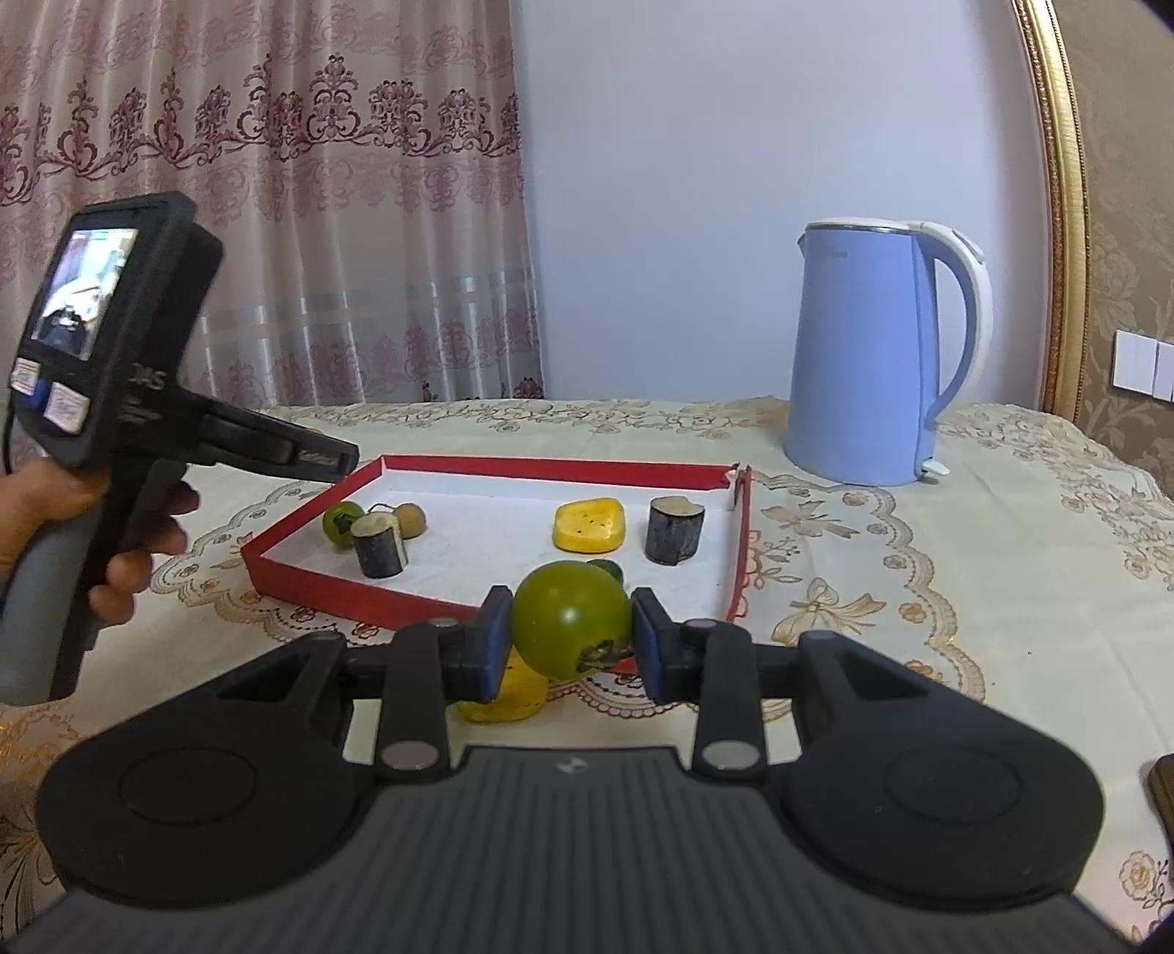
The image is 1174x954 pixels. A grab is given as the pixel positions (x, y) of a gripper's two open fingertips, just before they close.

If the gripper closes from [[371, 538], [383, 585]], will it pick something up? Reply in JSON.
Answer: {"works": true}

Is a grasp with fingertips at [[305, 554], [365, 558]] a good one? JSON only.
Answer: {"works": false, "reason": "finger_hits_object"}

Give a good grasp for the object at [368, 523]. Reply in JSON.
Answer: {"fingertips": [[346, 568], [420, 550]]}

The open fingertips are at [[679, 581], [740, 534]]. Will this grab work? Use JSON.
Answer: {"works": false, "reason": "slips"}

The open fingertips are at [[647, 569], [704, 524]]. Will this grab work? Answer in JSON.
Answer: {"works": true}

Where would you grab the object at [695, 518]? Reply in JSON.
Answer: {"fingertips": [[632, 544], [718, 545]]}

